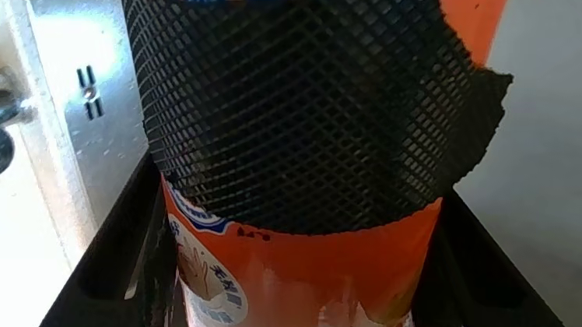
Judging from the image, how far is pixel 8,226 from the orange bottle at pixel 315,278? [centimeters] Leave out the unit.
53.6
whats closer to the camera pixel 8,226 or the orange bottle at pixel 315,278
orange bottle at pixel 315,278
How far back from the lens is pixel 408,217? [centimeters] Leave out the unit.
8.3
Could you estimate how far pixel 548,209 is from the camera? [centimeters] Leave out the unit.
38.8
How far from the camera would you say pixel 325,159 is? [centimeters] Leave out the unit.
7.1
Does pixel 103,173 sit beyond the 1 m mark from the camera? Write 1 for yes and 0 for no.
0
